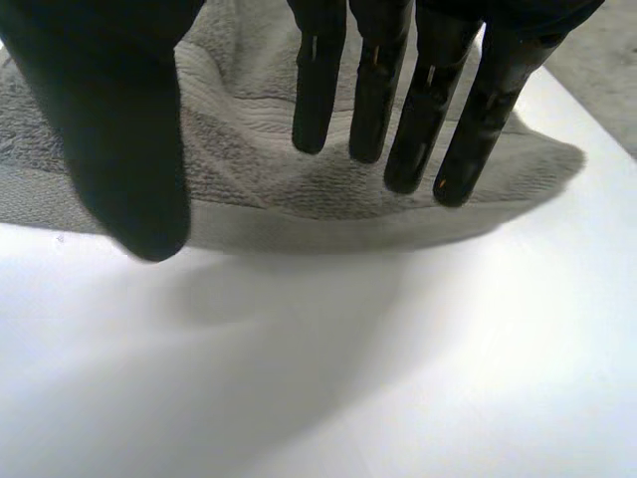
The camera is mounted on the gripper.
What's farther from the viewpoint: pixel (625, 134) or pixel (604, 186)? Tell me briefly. Pixel (625, 134) is more distant.
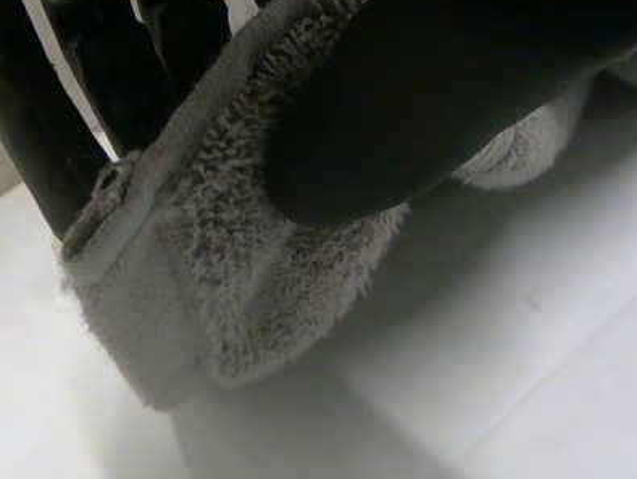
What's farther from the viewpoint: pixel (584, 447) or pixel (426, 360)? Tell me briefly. Pixel (426, 360) is more distant.
